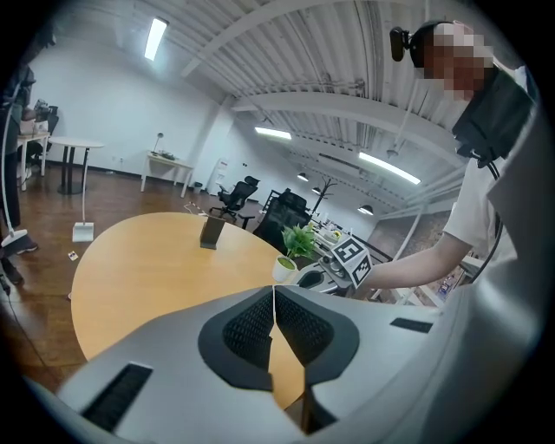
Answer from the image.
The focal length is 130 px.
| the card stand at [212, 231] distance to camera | 2 ft. |
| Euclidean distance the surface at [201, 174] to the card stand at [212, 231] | 12 ft. |
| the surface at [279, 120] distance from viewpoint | 11 ft. |
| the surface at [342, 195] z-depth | 16 ft. |
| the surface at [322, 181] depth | 15 ft. |
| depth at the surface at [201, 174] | 12 ft. |
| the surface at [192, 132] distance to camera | 9 ft. |
